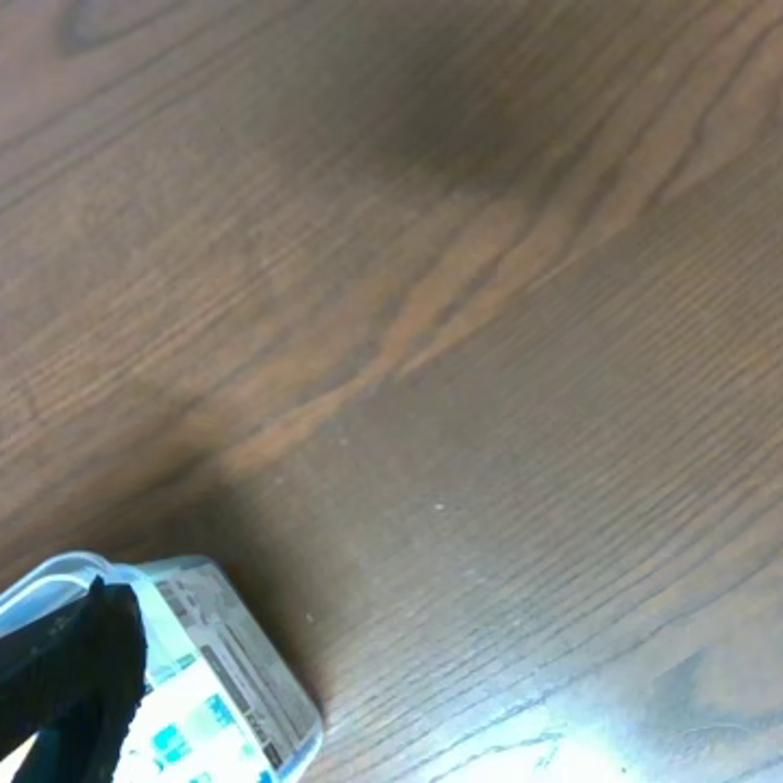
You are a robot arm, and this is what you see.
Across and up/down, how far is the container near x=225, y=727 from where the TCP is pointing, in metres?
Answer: 0.105 m to the left / 0.164 m down
